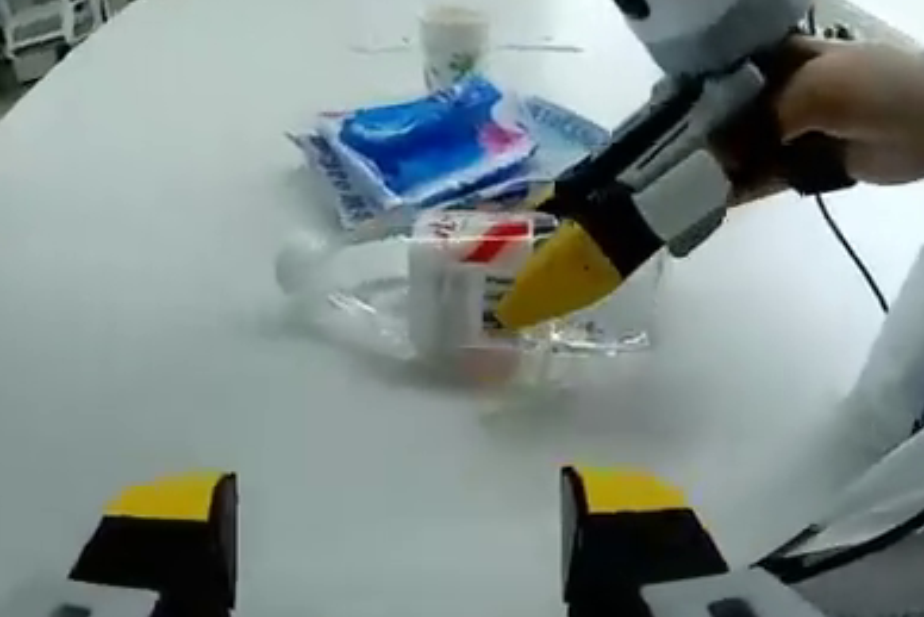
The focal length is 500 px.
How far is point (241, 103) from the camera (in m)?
0.439
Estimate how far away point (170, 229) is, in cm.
29.6
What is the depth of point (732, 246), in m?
0.291
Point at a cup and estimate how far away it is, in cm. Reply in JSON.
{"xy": [456, 32], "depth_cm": 37.7}
